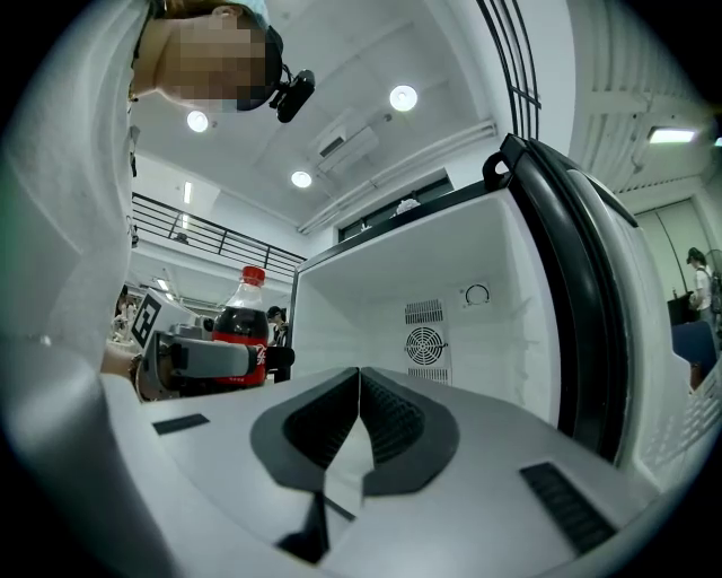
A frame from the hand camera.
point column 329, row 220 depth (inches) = 198.2
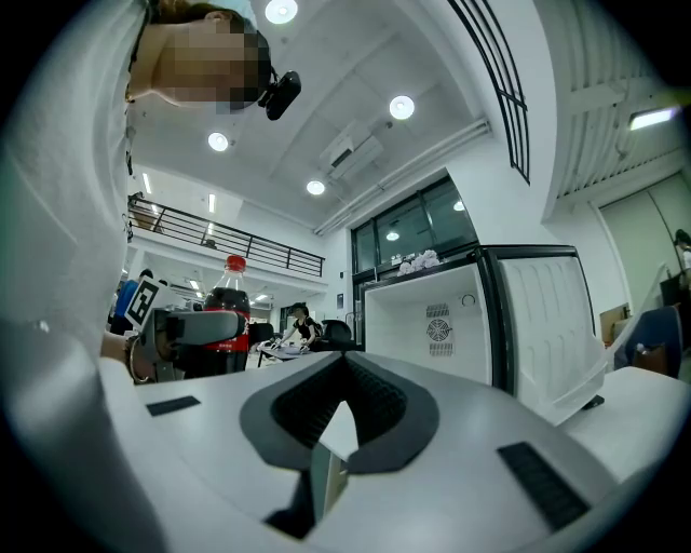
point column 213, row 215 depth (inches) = 145.1
